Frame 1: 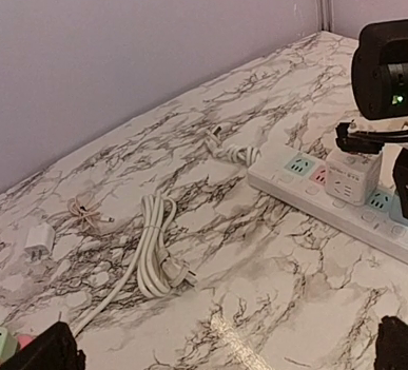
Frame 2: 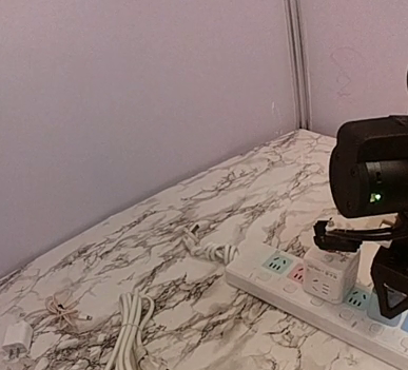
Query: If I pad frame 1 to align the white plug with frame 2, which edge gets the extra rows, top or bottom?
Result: top
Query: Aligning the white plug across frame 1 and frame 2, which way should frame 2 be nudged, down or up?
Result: up
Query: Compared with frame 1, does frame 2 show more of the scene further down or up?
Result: up
